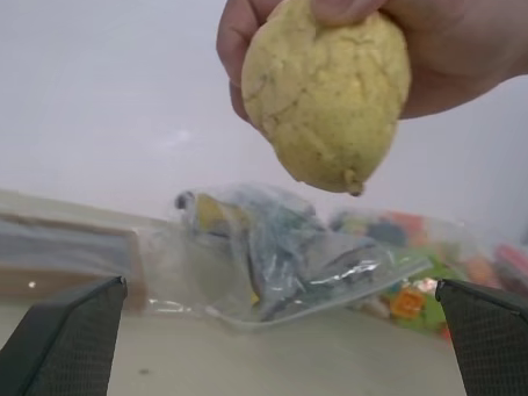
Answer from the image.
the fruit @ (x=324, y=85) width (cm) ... 6.1
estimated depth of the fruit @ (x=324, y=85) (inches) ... 6.1
